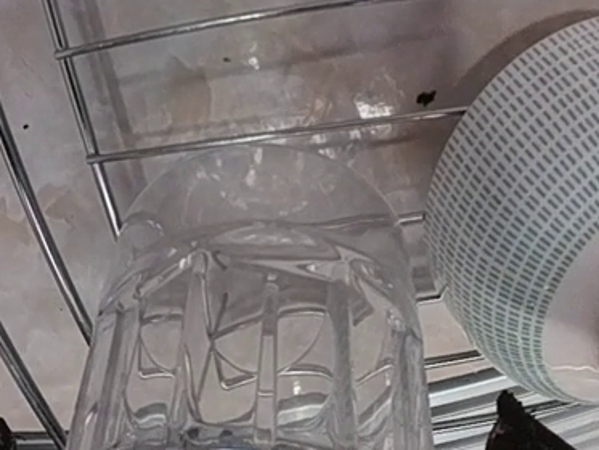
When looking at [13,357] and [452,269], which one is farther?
[13,357]

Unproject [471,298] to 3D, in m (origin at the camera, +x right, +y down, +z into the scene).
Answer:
(0.041, 0.018, 0.132)

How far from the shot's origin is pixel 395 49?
0.506 ft

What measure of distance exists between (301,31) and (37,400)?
0.20 metres

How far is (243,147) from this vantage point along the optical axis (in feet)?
0.54

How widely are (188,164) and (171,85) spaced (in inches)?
1.00

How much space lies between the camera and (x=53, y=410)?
0.24m

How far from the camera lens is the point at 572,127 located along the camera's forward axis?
110mm

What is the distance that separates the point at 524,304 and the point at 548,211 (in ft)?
0.07

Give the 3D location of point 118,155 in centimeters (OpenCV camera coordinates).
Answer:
(-5.6, -2.1, 16.9)

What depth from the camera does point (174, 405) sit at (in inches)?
3.42

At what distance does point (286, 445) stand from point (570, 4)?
14.3 centimetres

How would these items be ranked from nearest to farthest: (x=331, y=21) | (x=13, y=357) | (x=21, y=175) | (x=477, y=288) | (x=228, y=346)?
(x=228, y=346), (x=477, y=288), (x=331, y=21), (x=21, y=175), (x=13, y=357)

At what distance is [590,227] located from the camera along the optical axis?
106mm

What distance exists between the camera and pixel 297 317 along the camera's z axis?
10.2cm

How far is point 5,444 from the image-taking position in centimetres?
9.1

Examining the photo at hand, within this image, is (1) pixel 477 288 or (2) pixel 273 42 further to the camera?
(2) pixel 273 42
